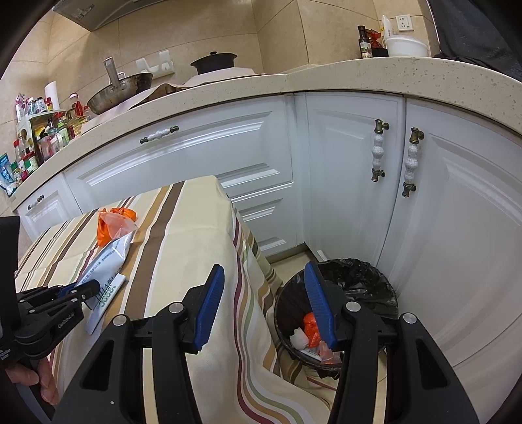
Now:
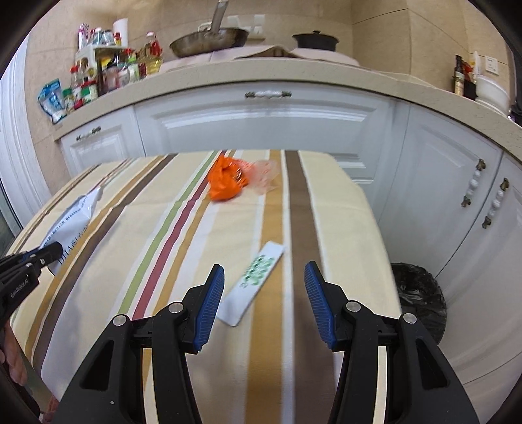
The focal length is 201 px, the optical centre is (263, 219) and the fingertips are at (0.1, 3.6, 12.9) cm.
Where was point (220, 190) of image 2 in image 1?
[102, 239]
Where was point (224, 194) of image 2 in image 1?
[105, 241]
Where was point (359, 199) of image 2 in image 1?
[215, 216]
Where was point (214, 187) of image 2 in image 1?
[98, 236]
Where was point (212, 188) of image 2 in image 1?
[98, 238]
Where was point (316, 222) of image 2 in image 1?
[159, 251]
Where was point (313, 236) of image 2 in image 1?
[153, 264]
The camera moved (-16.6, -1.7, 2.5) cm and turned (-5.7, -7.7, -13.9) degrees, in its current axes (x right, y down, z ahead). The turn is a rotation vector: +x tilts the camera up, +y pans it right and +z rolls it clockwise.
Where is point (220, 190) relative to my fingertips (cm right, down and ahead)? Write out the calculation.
Match in image 1: (102, 239)
Lens distortion: too large to triangulate
Depth: about 25.3 cm
Right of the camera: about -5.6 cm
Down from the camera: about -3.7 cm
Offset = (right, down, depth) - fingertips = (-5.6, -3.7, 25.3) - (0.1, 3.6, 12.9) = (-5.7, -7.3, 12.4) cm
Would closing now pinch that exact spot? no
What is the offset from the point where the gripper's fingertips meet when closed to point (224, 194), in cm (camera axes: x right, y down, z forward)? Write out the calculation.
Match in image 1: (105, 241)
Lens distortion: too large to triangulate
Depth: about 25.9 cm
Right of the camera = (x - centre x) * depth / focal length = (224 - 263) * 25.9 / 201 = -5.0 cm
Down from the camera = (y - centre y) * depth / focal length = (194 - 219) * 25.9 / 201 = -3.2 cm
Offset = (right, down, depth) - fingertips = (-5.0, -3.2, 25.9) - (0.1, 3.6, 12.9) = (-5.1, -6.8, 13.0) cm
Would closing now pinch that exact spot? no
